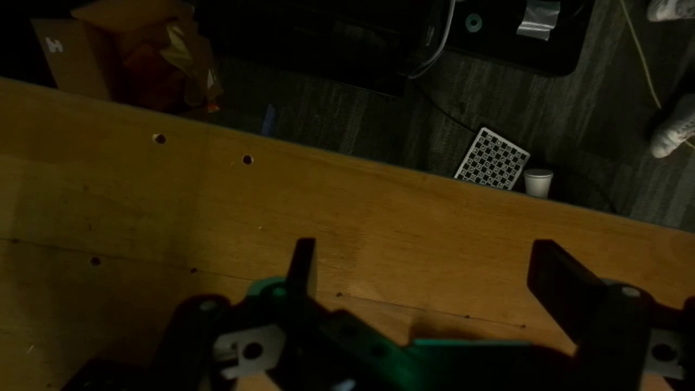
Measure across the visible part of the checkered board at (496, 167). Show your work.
Actual span: about 21.5 cm
Edge pixels: (467, 151), (518, 179)
Span in pixels = sqrt((518 - 467)^2 + (179 - 151)^2) = 58 px
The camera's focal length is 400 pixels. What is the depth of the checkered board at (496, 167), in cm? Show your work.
Depth = focal length * actual span / span in pixels = 400 * 21.5 / 58 = 148.3 cm
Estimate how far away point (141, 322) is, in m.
0.395
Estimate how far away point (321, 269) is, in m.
0.408
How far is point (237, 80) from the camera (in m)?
1.290
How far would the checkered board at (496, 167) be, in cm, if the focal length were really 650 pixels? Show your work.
Depth = focal length * actual span / span in pixels = 650 * 21.5 / 58 = 240.9 cm
